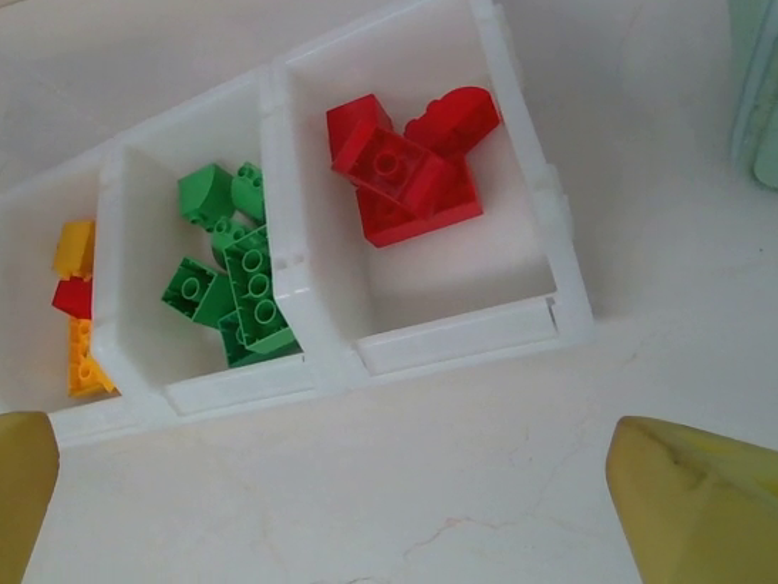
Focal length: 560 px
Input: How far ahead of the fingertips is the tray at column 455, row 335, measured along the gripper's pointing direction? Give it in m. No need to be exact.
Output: about 0.14 m
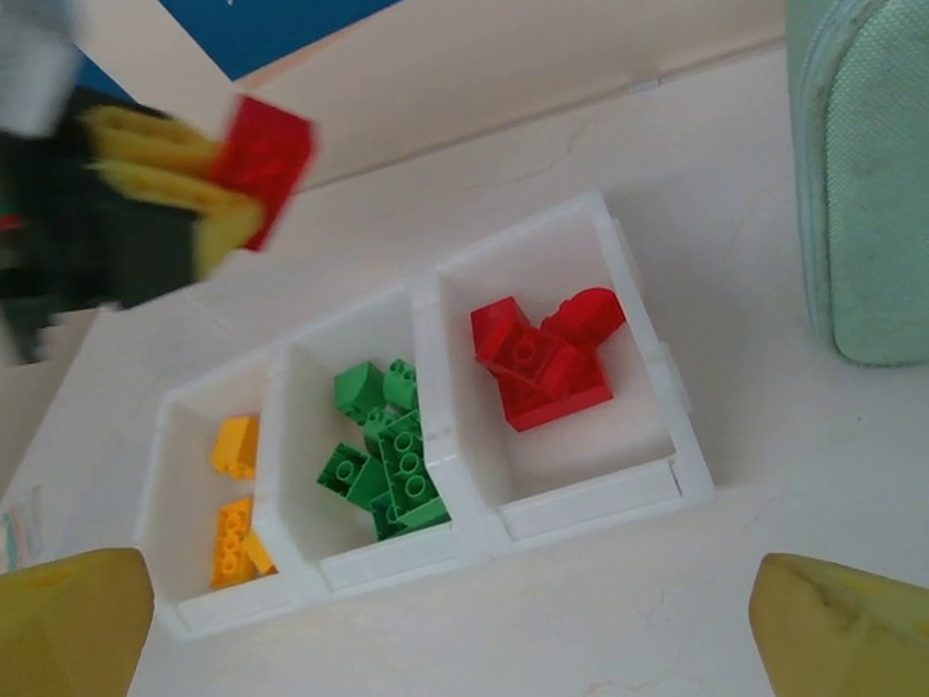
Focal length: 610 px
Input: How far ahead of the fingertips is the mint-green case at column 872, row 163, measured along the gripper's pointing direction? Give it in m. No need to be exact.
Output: about 0.13 m
